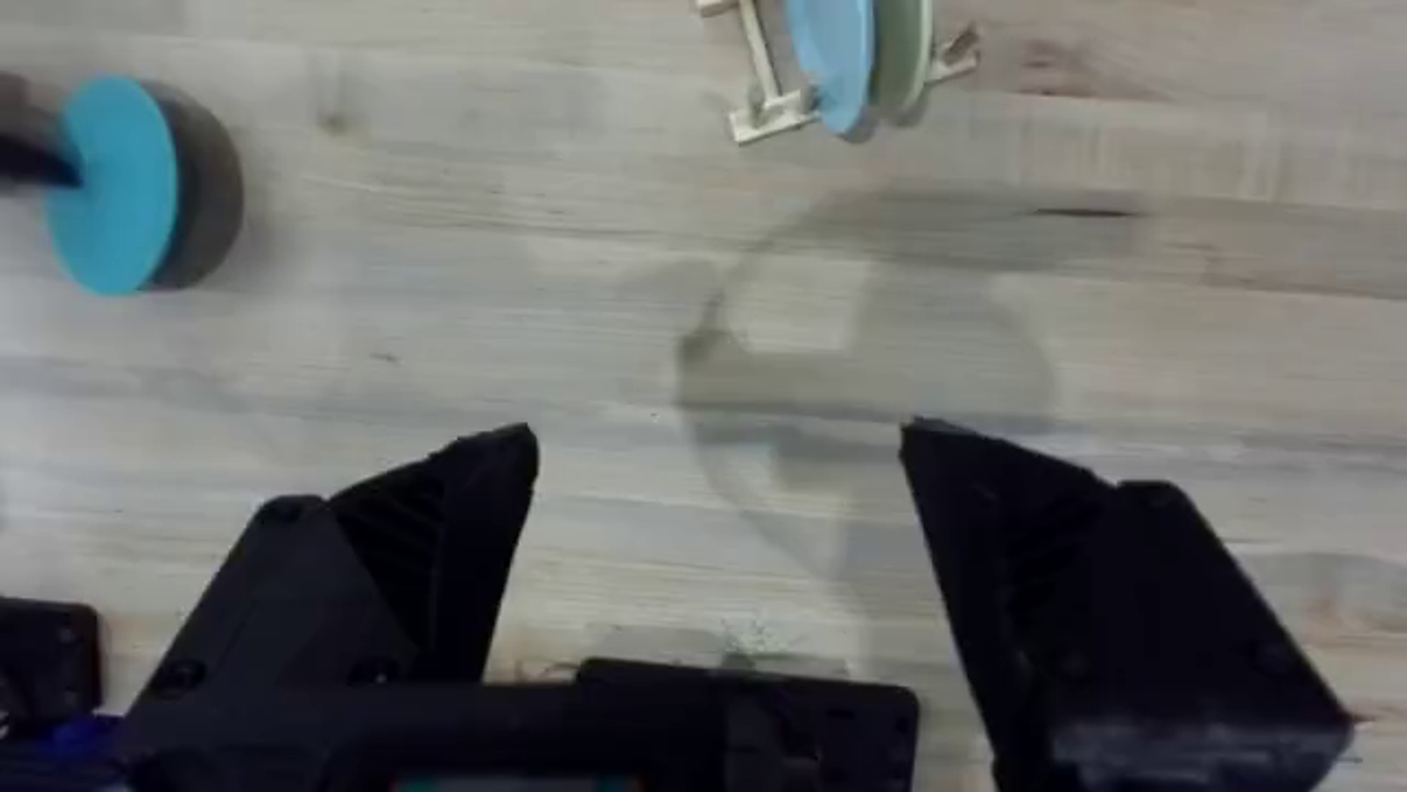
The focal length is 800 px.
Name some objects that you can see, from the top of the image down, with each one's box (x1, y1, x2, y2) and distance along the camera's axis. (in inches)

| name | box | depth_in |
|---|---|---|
| light blue plate | [785, 0, 875, 134] | 13.8 |
| pale green plate | [871, 0, 934, 119] | 13.0 |

